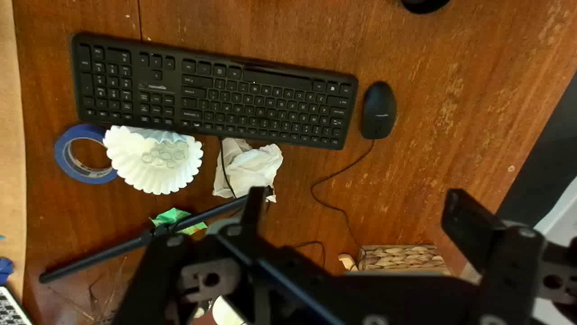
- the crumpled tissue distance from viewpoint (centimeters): 62.4
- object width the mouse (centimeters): 6.2
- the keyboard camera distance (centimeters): 54.4
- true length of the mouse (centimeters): 10.6
